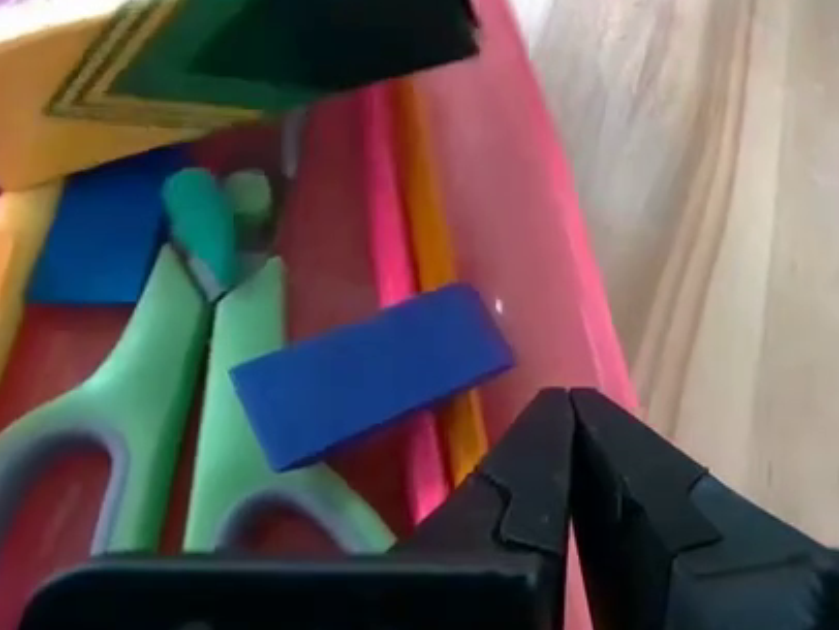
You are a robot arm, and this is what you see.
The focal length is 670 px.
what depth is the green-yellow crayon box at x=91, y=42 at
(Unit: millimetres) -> 114 millimetres or so.
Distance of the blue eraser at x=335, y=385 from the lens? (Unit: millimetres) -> Roughly 125 millimetres from the viewpoint.
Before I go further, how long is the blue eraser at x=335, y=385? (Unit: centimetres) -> close to 4.8 centimetres
